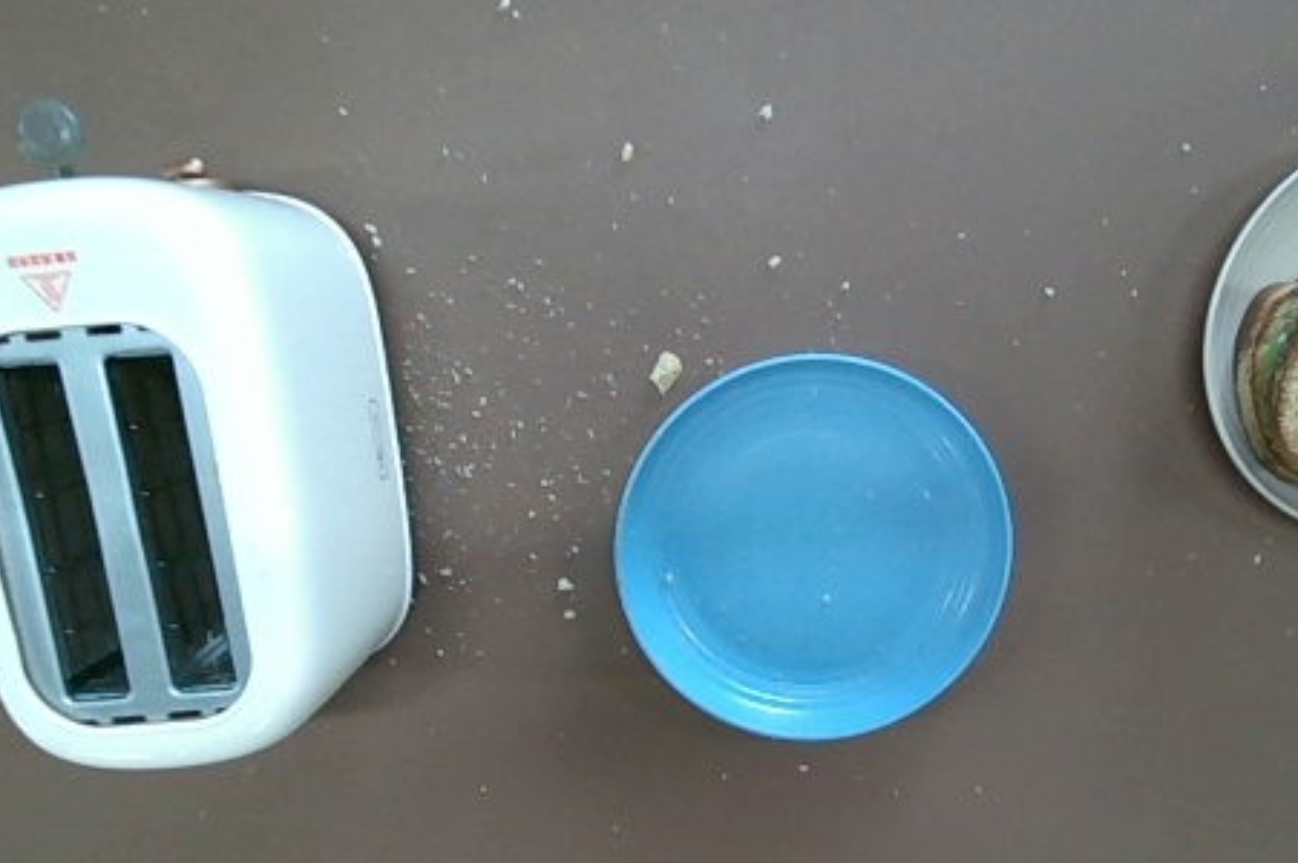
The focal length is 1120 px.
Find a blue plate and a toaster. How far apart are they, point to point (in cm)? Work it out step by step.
Blue plate: pixel (813, 545), depth ≈ 57.5 cm
Toaster: pixel (148, 366), depth ≈ 41.4 cm
Offset across the image ≈ 27.0 cm
Depth offset = 57.5 - 41.4 = 16.1 cm
Distance = √(offset across the image² + depth offset²) = √(27.0² + 16.1²) = 31.4 cm
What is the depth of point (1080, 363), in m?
0.560
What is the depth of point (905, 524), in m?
0.572
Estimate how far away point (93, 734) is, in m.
0.424
